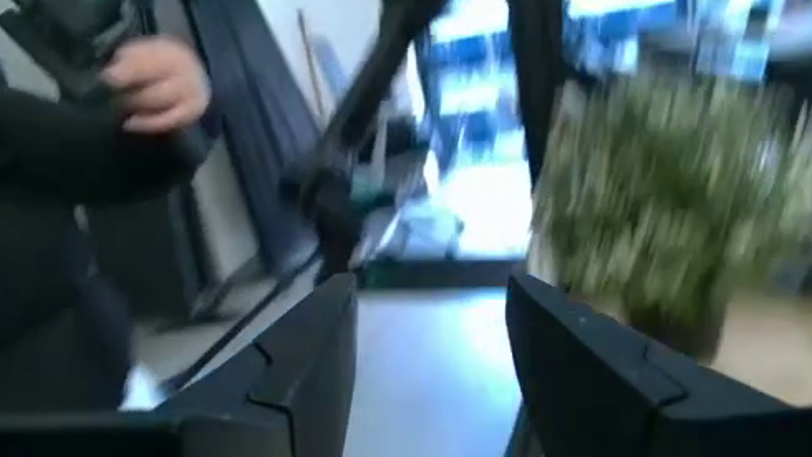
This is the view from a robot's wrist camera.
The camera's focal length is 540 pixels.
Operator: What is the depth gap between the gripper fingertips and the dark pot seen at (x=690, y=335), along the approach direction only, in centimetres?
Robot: 22.7 cm
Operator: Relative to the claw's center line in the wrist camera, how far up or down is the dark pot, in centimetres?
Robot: down: 16.7 cm
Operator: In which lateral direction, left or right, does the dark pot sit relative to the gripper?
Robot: right
